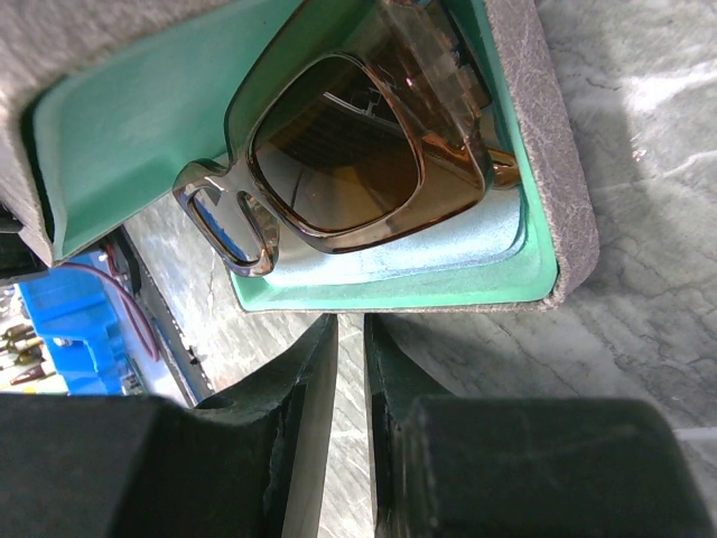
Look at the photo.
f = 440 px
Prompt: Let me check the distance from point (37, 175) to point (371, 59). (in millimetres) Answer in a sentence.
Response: The Euclidean distance from point (37, 175) to point (371, 59) measures 62 mm.

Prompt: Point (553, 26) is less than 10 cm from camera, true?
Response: yes

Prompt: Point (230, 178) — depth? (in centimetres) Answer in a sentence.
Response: Point (230, 178) appears at a camera distance of 12.1 cm.

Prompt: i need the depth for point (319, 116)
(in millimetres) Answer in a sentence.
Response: Point (319, 116) appears at a camera distance of 94 mm.

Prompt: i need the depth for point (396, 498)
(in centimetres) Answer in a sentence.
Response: The camera is separated from point (396, 498) by 5.6 cm.

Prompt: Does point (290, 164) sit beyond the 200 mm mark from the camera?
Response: no

